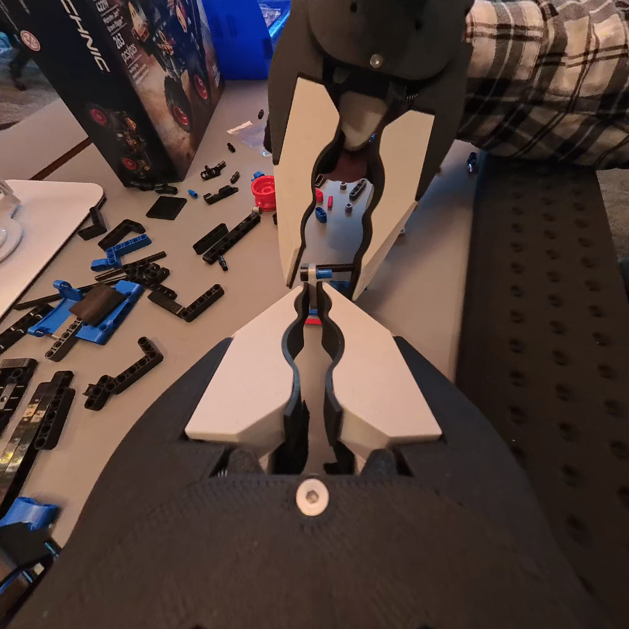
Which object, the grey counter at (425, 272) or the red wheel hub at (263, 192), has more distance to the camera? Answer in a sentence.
For the grey counter at (425, 272) versus the red wheel hub at (263, 192), the deeper object is the red wheel hub.
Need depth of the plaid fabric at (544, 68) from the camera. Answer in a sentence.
The plaid fabric at (544, 68) is at a depth of 0.191 m.
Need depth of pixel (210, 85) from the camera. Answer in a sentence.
From the look of it, pixel (210, 85) is 0.381 m from the camera.
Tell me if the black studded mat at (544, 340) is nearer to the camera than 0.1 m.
no
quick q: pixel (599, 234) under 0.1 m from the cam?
no
